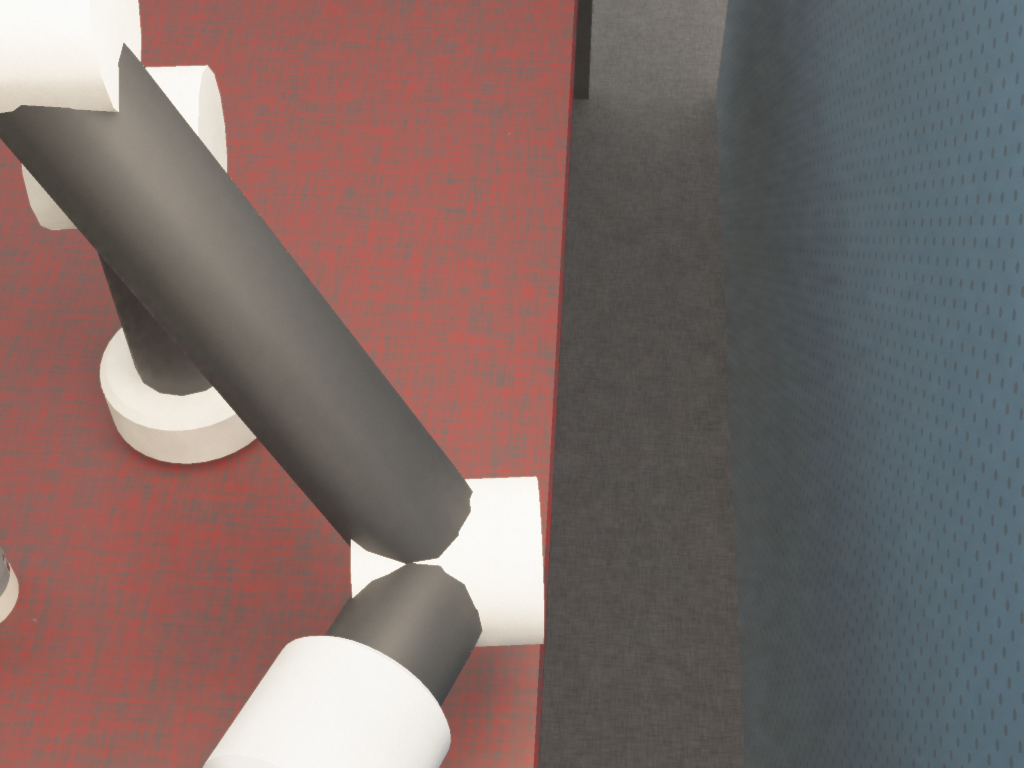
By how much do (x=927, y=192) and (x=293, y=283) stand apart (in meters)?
0.394

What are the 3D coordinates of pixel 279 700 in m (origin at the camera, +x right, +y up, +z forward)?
(-0.079, -0.108, 0.501)

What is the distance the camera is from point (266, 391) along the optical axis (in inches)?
20.17

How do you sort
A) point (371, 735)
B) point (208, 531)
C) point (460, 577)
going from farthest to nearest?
point (208, 531), point (460, 577), point (371, 735)

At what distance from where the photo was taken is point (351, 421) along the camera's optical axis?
1.725 feet

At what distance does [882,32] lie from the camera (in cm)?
90.2

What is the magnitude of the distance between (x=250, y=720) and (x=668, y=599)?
1087 mm

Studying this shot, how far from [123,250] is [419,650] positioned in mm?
176

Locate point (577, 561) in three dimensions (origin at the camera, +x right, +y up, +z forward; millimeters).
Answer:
(71, -191, 1581)

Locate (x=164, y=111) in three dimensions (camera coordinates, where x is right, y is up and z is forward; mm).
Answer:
(-113, 89, 479)

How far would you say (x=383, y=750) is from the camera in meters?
0.495

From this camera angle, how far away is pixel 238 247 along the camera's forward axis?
0.494m

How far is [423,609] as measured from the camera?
0.541 meters

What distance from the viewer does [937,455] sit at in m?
0.723

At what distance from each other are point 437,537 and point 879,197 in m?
0.454

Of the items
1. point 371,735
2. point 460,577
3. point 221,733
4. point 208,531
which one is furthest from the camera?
point 208,531

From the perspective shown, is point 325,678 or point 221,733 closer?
point 325,678

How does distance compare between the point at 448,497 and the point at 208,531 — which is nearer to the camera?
the point at 448,497

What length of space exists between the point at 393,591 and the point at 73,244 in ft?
1.272

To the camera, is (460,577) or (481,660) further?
(481,660)

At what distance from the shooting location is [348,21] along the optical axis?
37.84 inches

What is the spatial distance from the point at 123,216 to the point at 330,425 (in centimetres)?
10.3

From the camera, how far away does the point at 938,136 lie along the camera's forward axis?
0.747 meters
